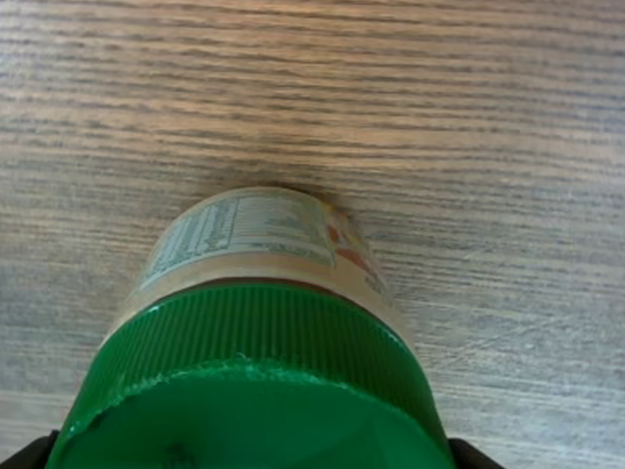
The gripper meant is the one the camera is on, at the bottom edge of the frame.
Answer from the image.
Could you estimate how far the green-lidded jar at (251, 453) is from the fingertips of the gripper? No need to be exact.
2 centimeters
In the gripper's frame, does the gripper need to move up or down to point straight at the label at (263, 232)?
up
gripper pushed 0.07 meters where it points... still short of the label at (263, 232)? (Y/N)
N
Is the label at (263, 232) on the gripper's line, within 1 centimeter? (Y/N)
N
